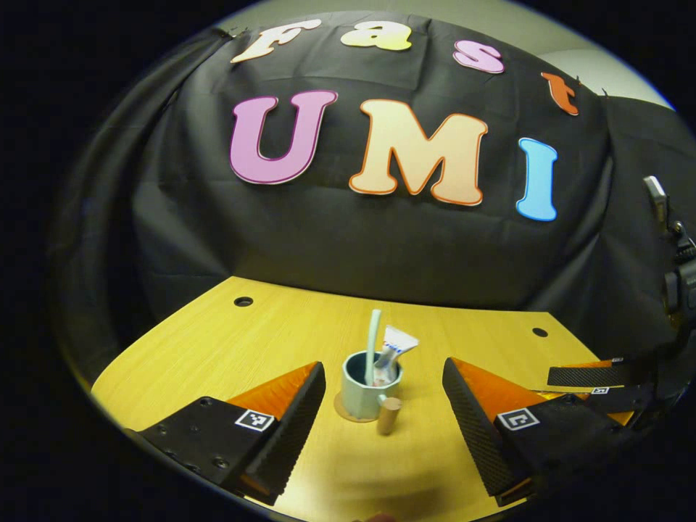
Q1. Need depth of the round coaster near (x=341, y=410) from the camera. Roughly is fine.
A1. It's about 11 in away.

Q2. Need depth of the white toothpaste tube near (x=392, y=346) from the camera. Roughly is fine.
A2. It's about 9 in away.

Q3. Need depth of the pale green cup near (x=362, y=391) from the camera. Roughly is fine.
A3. It's about 9 in away.

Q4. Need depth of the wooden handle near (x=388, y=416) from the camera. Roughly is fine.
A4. It's about 8 in away.

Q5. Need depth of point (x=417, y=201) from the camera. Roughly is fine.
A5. It's about 21 in away.

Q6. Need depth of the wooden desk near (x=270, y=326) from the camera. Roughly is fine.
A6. It's about 19 in away.

